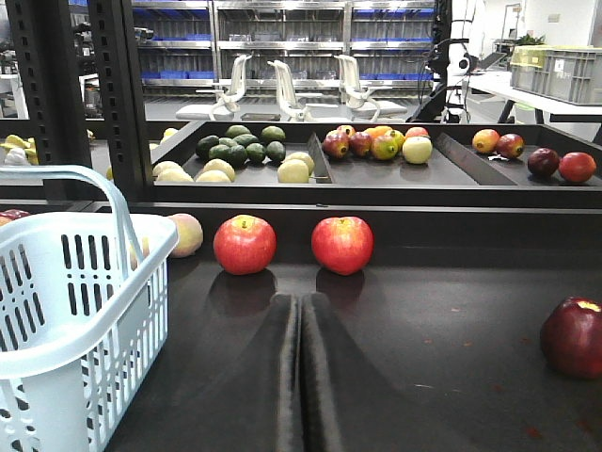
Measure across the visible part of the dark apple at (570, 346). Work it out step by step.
Real size ≈ 8.4 cm
Endpoints: (570, 297), (570, 377)
Size in pixels = 377 − 297 = 80 px
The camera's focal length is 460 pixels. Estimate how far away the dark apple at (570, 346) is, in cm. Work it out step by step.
Distance from the camera = focal length × real size / size in pixels = 460 × 8.4 / 80 = 48.3 cm
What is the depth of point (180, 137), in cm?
133.4
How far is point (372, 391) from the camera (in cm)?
7.5
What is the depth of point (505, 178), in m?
1.03
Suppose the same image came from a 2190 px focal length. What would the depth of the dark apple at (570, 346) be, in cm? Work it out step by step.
Distance from the camera = focal length × real size / size in pixels = 2190 × 8.4 / 80 = 229.9 cm
